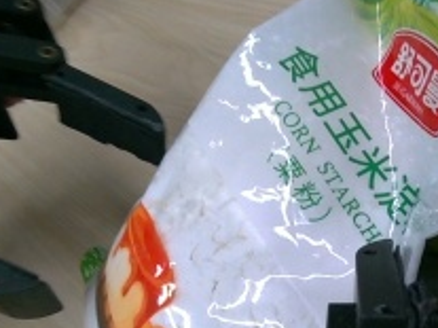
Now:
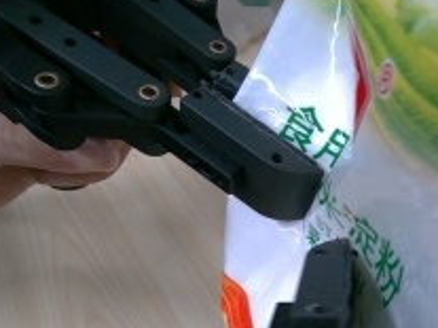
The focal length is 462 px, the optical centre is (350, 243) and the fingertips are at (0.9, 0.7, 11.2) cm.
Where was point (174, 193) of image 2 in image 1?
[23, 187]
